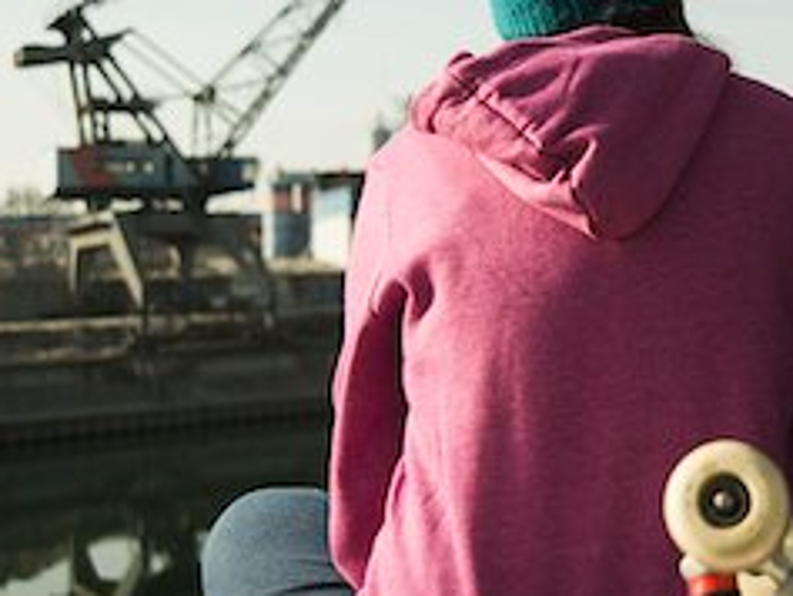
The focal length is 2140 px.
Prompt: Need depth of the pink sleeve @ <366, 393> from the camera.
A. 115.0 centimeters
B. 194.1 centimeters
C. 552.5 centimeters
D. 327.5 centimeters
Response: B

